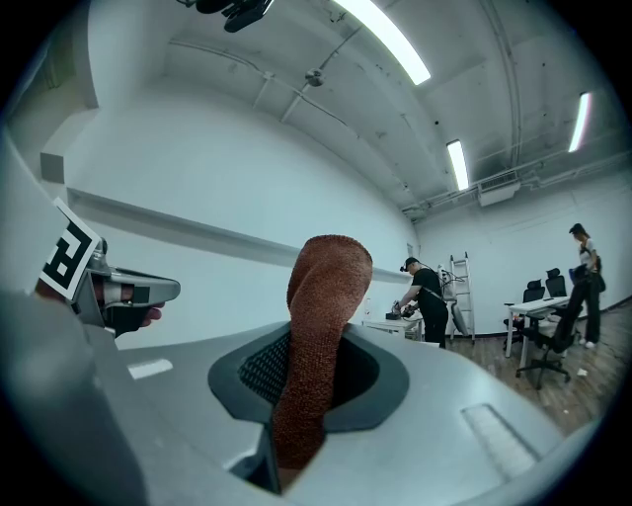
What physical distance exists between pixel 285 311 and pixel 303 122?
2.236 meters

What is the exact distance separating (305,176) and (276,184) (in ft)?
1.345

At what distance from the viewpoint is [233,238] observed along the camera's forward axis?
111.6 cm

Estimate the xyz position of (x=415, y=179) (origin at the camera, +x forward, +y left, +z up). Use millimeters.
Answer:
(2471, -1995, 1388)

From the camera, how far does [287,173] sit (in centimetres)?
141.7

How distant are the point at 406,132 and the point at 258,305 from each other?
2.895 m

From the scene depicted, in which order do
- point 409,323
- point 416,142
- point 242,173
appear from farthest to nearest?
point 416,142 > point 409,323 > point 242,173

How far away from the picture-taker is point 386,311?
211.0 cm

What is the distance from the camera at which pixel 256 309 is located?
108.5 cm

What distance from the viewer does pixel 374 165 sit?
2185 millimetres

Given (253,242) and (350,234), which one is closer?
(253,242)

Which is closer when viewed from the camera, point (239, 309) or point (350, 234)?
point (239, 309)

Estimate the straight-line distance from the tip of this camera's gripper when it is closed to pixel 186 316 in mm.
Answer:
1161

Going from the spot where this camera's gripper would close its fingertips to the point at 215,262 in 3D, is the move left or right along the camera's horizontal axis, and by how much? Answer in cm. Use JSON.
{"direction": "left", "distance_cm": 73.0}

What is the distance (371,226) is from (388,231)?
54.6cm

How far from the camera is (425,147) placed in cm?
179.6

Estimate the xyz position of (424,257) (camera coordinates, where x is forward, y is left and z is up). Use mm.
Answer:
(3218, -2720, -203)

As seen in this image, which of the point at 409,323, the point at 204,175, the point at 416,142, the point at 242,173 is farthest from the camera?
the point at 416,142

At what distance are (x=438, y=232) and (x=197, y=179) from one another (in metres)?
4.446

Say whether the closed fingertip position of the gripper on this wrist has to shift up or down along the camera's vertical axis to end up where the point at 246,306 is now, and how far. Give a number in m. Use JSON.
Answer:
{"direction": "down", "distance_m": 0.390}

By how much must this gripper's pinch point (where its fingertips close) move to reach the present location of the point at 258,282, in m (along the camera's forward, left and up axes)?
(1.047, 0.452, -0.214)

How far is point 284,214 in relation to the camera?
1.287 metres

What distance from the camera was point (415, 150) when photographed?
191.5 centimetres

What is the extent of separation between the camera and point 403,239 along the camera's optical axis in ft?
9.250

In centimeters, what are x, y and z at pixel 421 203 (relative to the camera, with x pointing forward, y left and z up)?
(273.6, -229.2, 99.5)

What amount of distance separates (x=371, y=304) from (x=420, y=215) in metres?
2.821

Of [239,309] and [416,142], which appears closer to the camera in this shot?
[239,309]
